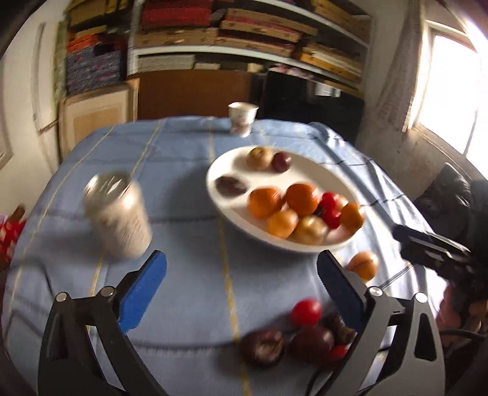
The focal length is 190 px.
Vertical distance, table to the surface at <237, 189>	2.9 cm.
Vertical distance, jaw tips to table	8.1 cm.
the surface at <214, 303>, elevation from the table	0.0 cm.
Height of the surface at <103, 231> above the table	5.9 cm.
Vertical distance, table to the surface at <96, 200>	8.7 cm.
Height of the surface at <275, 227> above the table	3.7 cm.
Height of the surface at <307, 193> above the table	6.3 cm.
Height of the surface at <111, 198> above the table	8.6 cm.
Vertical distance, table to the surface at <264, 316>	0.0 cm.
